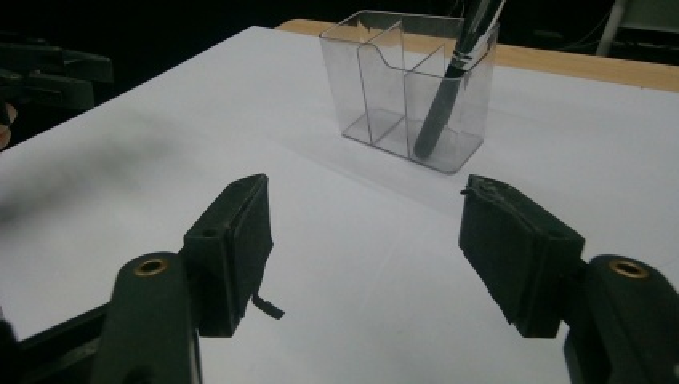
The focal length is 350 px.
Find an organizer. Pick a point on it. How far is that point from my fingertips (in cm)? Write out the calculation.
Where the fingertips would meet: pixel (366, 212), depth ~ 11.2 cm
Organizer: pixel (383, 66), depth ~ 25.7 cm
Ahead = object depth - fingertip depth = 25.7 - 11.2 = 14.5 cm
Right of the fingertips ~ 2.4 cm
Down from the fingertips ~ -9.9 cm
Distance = sqrt(ahead**2 + right**2 + down**2) = sqrt(14.5**2 + 2.4**2 + (-9.9)**2) = 17.7 cm
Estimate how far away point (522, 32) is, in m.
1.473
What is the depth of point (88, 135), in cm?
45.7
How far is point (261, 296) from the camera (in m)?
0.237
